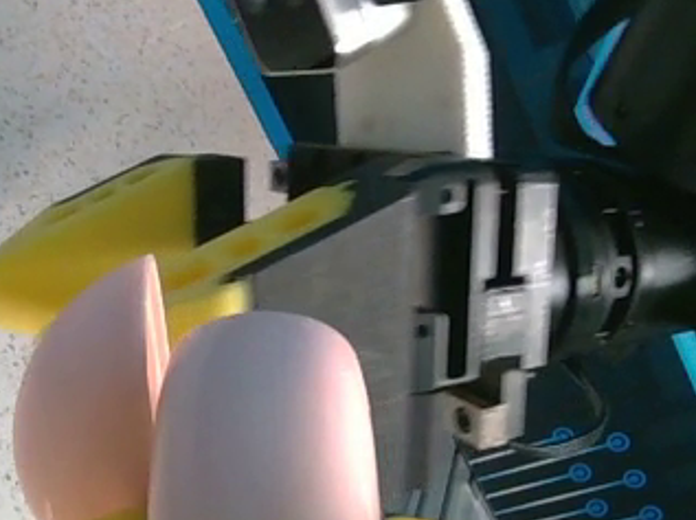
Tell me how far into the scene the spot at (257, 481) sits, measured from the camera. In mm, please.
67 mm

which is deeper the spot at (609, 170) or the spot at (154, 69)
The spot at (154, 69)

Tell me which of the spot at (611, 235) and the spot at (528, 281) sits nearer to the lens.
The spot at (528, 281)

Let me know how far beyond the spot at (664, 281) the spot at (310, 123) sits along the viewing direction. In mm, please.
458 mm

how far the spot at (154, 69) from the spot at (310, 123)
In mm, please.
197 mm

